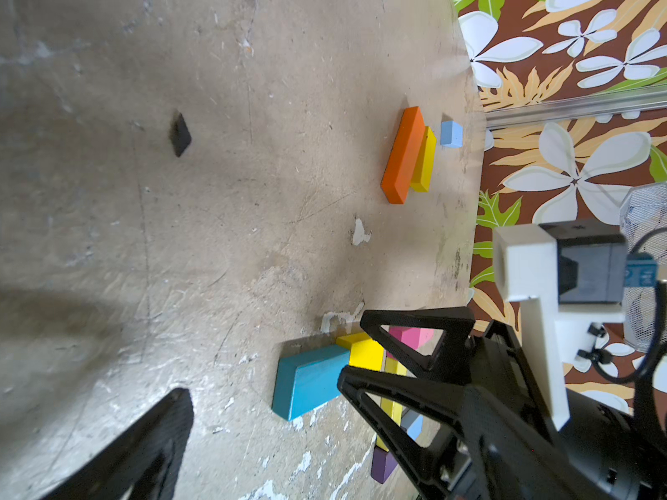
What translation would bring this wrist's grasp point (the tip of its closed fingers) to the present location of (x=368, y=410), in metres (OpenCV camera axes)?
(0.020, 0.036, 0.065)

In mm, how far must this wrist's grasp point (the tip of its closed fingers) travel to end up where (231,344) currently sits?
67

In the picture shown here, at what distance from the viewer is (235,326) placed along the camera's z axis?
141 millimetres

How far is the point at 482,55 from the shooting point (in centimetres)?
53.6

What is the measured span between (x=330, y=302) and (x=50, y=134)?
0.538 ft

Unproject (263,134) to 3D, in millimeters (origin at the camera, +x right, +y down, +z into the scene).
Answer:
(-36, -56, 143)

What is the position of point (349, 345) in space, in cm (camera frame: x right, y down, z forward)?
(1.2, 6.7, 21.1)

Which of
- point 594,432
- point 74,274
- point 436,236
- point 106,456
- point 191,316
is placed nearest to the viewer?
point 106,456

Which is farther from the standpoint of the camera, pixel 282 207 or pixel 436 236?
pixel 436 236

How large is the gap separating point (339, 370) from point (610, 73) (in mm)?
751

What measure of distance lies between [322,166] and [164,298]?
0.382 ft

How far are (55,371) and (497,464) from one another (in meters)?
0.137

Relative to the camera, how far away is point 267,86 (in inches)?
5.60

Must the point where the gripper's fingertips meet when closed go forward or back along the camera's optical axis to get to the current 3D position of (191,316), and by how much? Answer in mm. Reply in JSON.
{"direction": "forward", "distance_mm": 26}

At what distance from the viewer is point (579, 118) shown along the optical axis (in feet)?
2.109

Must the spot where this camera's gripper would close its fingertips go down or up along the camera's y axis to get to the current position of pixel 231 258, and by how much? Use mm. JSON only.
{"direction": "up", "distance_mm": 46}

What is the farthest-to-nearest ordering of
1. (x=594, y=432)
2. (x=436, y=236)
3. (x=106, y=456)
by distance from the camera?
(x=436, y=236) > (x=594, y=432) > (x=106, y=456)

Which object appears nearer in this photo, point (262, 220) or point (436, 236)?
point (262, 220)

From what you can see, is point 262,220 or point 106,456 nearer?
point 106,456

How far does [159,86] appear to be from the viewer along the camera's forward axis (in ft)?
0.337

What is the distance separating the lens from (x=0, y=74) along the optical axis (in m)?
0.072

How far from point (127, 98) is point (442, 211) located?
0.408m

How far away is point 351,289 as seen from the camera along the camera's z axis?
23.0 centimetres

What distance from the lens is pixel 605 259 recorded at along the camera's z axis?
0.118m

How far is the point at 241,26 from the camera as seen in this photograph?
5.00 inches

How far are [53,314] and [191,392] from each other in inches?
2.42

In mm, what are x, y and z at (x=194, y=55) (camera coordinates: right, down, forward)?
(-56, -74, 111)
